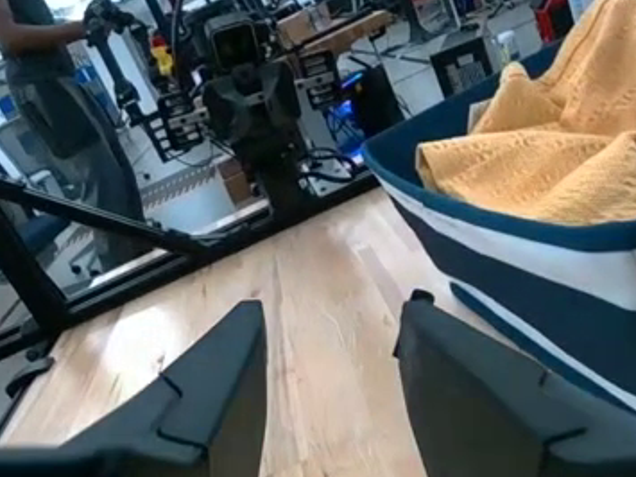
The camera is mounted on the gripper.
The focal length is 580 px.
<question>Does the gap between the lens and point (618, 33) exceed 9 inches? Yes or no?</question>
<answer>Yes</answer>
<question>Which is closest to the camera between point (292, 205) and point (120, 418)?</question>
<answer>Point (120, 418)</answer>
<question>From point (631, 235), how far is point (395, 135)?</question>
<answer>Approximately 10.8 inches</answer>
